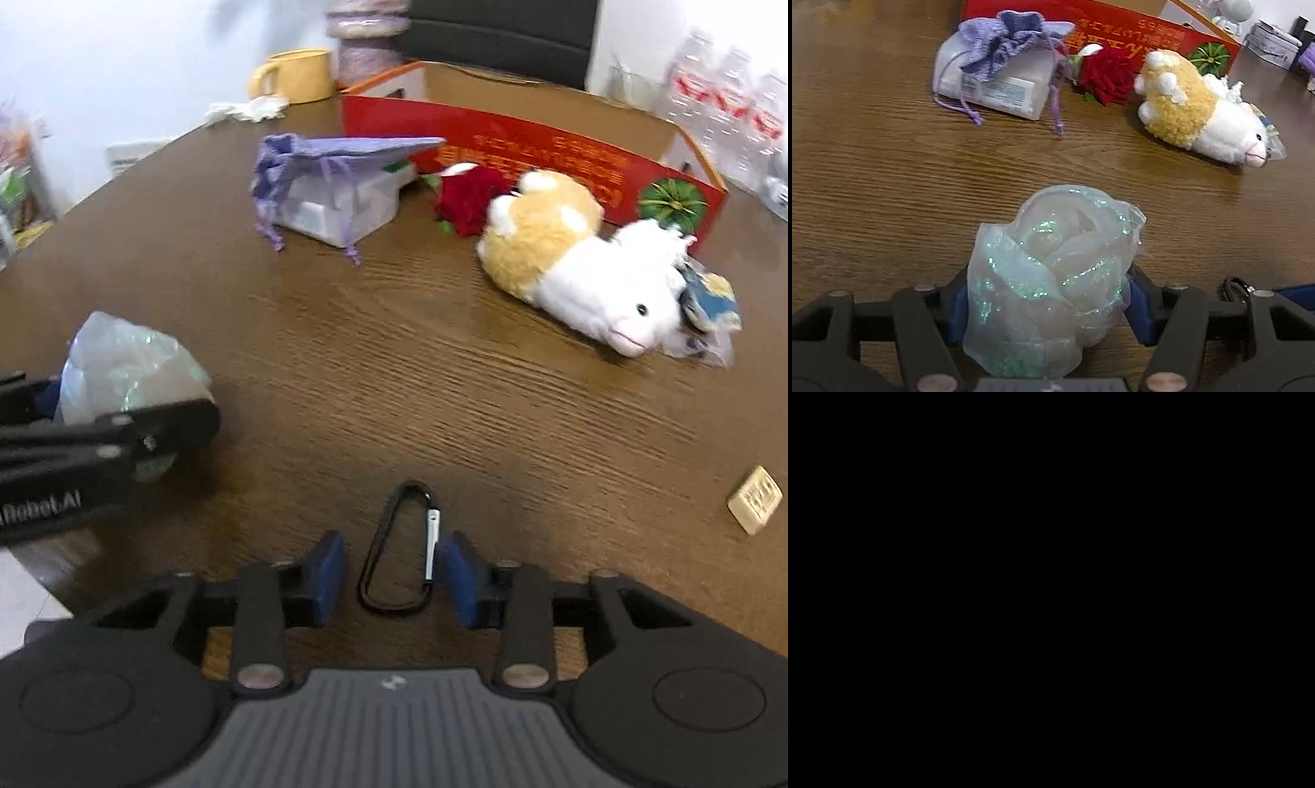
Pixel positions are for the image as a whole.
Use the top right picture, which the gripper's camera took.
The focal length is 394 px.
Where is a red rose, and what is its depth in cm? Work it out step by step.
Location: (1108, 74)
Endpoints: (1079, 69), (1133, 83)
Apparent span = √((1133 − 1079)² + (83 − 69)²) = 56 px
Real span ≈ 5.2 cm
Distance from the camera = focal length × real span ÷ apparent span = 394 × 5.2 ÷ 56 = 36.6 cm
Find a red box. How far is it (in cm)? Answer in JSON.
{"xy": [1066, 3], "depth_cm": 37.0}
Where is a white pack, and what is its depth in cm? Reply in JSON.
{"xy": [1003, 90], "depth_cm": 27.5}
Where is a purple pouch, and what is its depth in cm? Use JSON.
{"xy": [1003, 43], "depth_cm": 23.7}
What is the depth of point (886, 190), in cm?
20.6
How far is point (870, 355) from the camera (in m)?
0.134
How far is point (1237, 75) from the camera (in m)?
0.585
